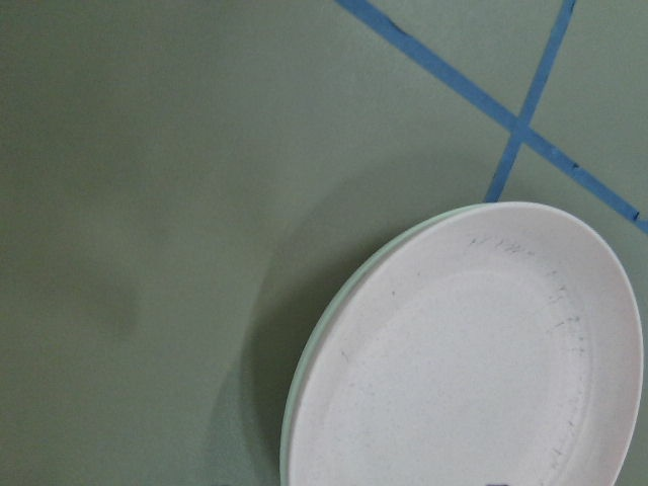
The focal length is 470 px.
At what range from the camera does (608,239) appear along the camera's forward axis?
306 millimetres

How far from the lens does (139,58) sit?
0.19 m

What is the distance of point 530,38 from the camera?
0.857 ft

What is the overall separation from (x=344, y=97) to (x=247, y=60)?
0.05 metres

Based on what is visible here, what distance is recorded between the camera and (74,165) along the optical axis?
0.18m

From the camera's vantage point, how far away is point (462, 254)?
0.774ft

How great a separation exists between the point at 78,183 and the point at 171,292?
5.6cm

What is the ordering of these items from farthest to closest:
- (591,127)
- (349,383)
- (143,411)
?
(591,127), (349,383), (143,411)

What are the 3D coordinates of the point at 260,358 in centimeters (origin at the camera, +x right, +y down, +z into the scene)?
(-3.0, 5.3, 22.0)

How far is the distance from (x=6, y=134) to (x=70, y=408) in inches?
4.31

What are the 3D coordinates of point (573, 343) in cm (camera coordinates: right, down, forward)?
(14.9, 5.8, 28.1)

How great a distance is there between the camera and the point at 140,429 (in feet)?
0.66

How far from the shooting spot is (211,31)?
0.20 metres

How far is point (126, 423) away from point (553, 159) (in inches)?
10.48

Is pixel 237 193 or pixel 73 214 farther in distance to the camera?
pixel 237 193

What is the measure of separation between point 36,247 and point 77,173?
1.26 inches

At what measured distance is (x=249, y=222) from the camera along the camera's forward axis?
211 millimetres

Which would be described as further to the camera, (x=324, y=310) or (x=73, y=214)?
(x=324, y=310)

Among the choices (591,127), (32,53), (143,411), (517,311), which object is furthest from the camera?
(591,127)

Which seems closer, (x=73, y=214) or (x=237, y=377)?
(x=73, y=214)

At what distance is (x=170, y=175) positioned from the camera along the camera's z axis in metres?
0.20

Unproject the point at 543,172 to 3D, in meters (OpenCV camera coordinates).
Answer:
(0.129, -0.043, 0.277)

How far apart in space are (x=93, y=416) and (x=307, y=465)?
9.4 cm
